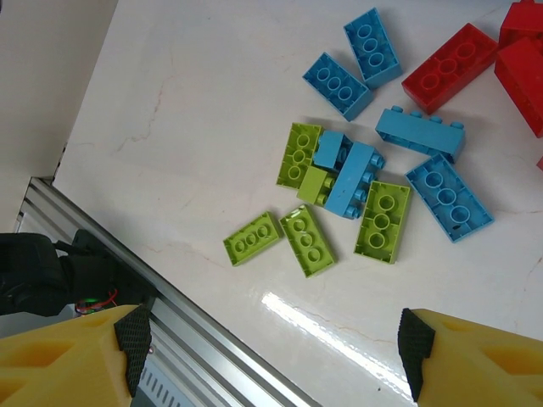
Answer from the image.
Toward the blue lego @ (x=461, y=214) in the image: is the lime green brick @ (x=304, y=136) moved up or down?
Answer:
Down
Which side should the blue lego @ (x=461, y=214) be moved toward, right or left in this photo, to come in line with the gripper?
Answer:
Left
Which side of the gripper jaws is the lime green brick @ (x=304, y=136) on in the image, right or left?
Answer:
Right
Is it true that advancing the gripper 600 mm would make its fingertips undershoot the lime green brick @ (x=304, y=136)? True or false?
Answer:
False
